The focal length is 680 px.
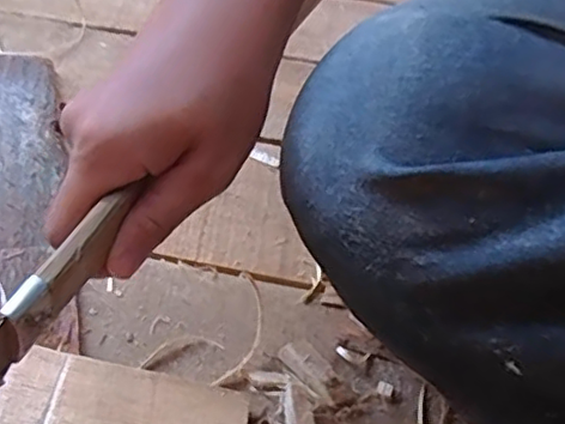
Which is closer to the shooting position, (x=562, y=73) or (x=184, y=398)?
(x=562, y=73)

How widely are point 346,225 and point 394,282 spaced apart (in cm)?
2.6

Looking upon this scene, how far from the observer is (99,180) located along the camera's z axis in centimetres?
24.5

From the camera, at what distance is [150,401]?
319 millimetres

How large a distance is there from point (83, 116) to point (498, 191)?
14.6 centimetres

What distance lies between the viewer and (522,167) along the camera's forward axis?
23.9 cm

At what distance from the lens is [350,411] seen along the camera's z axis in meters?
0.352

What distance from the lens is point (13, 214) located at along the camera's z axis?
0.381 m

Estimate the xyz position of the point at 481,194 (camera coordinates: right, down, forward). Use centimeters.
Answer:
(6.2, -0.4, 23.8)

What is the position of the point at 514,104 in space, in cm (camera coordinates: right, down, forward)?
(7.1, -3.3, 24.4)

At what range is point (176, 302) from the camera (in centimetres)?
38.2

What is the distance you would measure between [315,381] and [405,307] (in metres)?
0.120

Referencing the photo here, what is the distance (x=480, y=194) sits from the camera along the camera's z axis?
23.8cm

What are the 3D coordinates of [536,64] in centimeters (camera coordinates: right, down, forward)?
(7.9, -4.6, 25.0)

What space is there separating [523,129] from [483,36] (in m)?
0.034

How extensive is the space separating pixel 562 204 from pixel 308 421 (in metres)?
0.158

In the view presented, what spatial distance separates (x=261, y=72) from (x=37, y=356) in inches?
6.82

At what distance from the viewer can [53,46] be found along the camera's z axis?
50.3 cm

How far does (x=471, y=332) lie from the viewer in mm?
246
